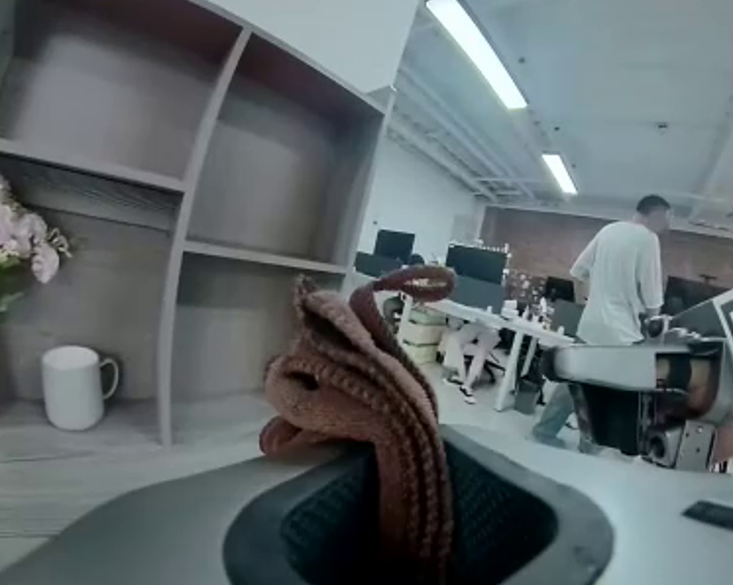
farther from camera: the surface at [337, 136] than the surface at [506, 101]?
no
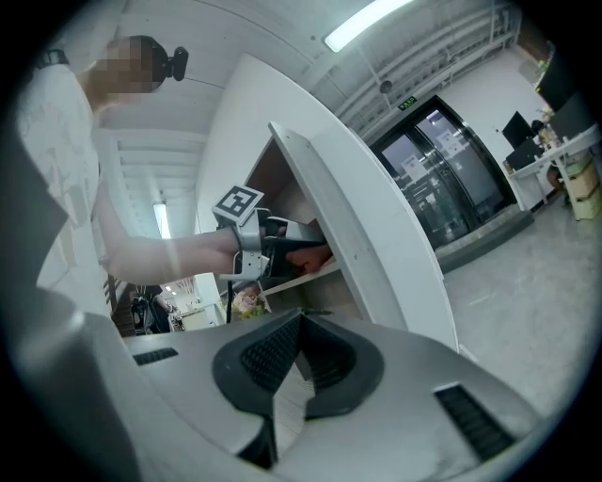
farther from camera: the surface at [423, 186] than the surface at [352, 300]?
yes
